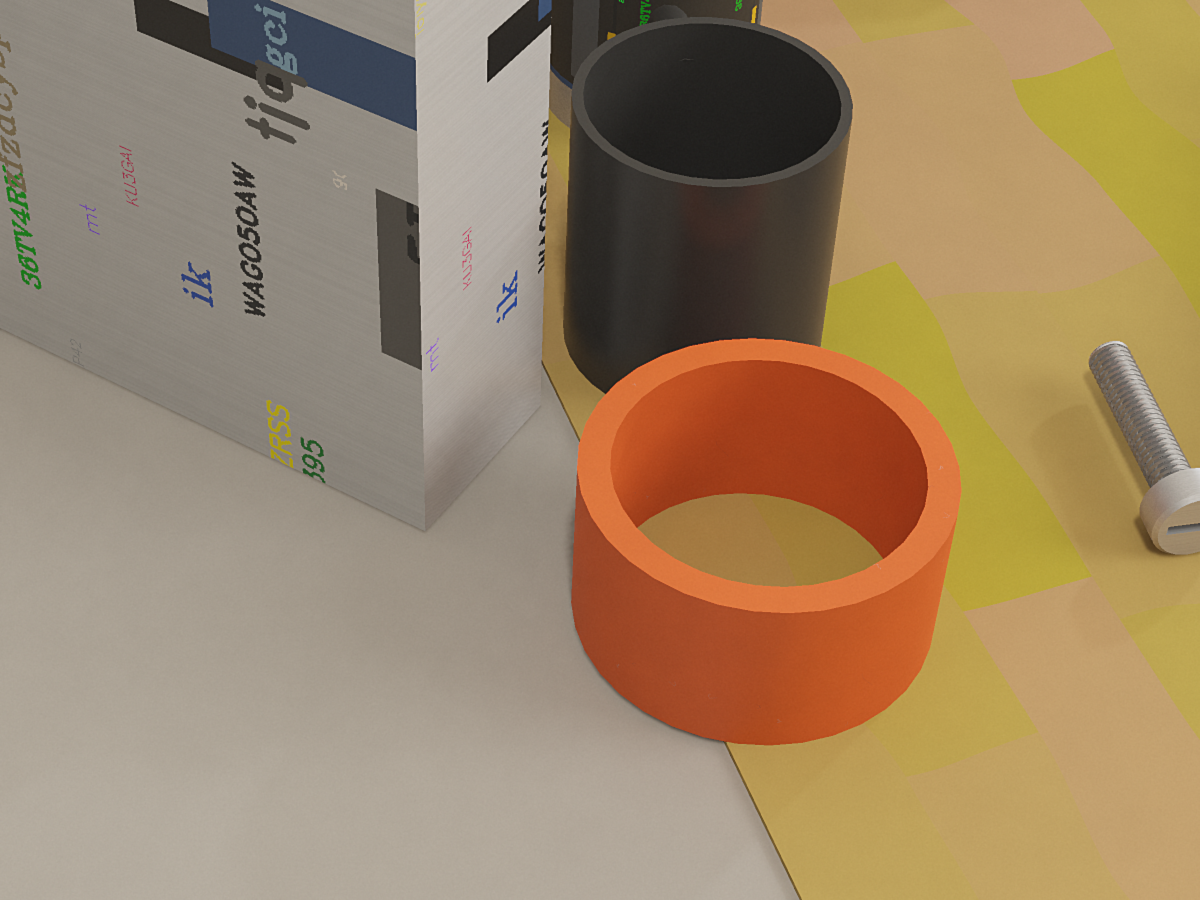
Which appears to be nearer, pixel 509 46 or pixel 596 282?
pixel 509 46

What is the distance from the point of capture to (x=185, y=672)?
1.917 ft

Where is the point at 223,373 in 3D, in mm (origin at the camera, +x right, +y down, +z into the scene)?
(-98, -20, 624)

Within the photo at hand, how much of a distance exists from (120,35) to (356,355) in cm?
9.5

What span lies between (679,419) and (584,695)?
7.5 cm

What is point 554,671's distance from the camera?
23.19 inches

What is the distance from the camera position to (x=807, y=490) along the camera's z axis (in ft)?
2.06

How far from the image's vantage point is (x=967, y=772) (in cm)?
57.0

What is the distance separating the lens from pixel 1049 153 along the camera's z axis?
0.74m

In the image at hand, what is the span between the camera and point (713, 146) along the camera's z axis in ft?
2.21

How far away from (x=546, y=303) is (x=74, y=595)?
163mm

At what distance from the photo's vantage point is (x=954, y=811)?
561 millimetres

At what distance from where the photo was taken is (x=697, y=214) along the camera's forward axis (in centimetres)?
60.1

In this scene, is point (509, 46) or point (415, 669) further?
point (415, 669)

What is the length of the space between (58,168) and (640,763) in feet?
0.69

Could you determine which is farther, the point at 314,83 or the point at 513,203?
the point at 513,203

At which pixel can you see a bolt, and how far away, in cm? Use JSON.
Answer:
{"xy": [1151, 451], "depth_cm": 62.7}

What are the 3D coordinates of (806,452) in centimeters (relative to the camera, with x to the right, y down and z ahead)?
(5.3, 0.1, 61.8)
